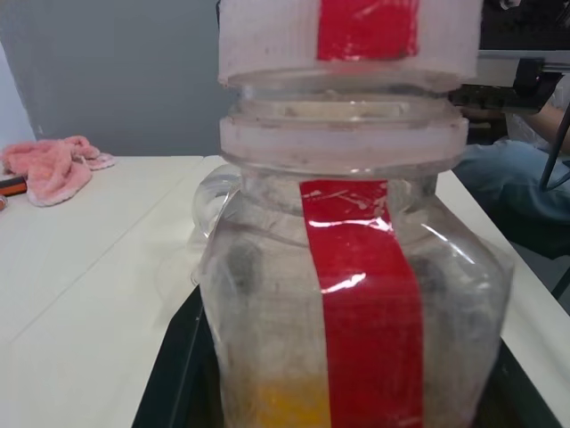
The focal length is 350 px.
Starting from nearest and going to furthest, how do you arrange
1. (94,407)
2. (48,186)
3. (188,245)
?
(94,407) < (188,245) < (48,186)

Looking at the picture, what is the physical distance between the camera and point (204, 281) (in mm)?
66

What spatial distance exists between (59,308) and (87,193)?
28.0 cm

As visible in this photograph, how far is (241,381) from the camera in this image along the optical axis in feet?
0.205

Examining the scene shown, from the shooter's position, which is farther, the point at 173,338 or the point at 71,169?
the point at 71,169

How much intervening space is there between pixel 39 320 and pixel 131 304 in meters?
0.071

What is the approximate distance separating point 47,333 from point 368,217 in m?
0.299

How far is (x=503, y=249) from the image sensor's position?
343mm

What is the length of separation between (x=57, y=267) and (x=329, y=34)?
37.8 centimetres

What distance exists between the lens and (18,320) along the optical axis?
0.279 m

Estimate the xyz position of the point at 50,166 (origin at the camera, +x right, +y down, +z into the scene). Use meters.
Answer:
(-0.378, -0.076, 0.547)

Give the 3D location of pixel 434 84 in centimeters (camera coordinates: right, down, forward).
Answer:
(2.6, -2.4, 6.3)

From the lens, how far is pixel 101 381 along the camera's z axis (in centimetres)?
22.7

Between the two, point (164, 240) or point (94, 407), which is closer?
point (94, 407)

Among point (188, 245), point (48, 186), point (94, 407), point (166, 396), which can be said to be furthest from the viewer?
point (48, 186)

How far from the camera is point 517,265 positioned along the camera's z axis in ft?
1.032

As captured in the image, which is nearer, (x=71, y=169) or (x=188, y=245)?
(x=188, y=245)

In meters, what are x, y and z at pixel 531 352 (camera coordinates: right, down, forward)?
(0.162, 0.093, 0.235)

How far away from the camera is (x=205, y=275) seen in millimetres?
66

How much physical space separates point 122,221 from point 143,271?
5.06 inches

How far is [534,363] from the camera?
8.99 inches

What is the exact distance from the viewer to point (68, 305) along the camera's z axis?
29.3cm

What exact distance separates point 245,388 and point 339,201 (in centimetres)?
3.7
